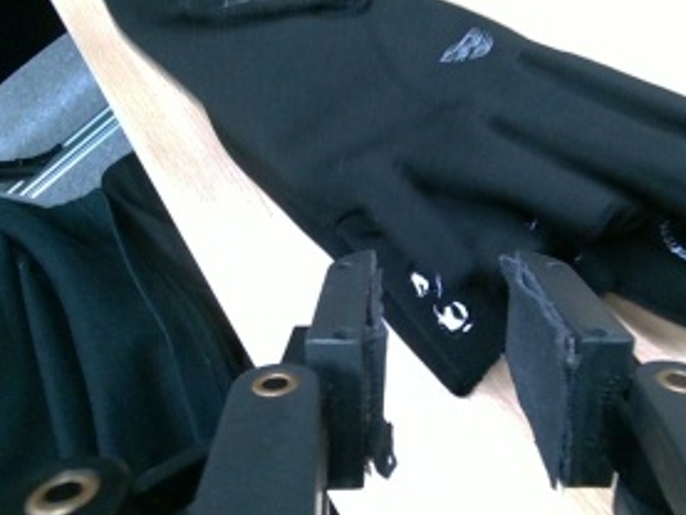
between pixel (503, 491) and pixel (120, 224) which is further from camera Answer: pixel (120, 224)
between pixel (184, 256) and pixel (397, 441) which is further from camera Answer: pixel (184, 256)
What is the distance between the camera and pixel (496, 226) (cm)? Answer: around 15.3 centimeters
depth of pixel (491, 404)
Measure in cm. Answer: around 14.7 centimeters
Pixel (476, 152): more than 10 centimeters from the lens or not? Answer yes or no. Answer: yes
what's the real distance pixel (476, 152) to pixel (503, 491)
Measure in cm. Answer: around 9.7 centimeters
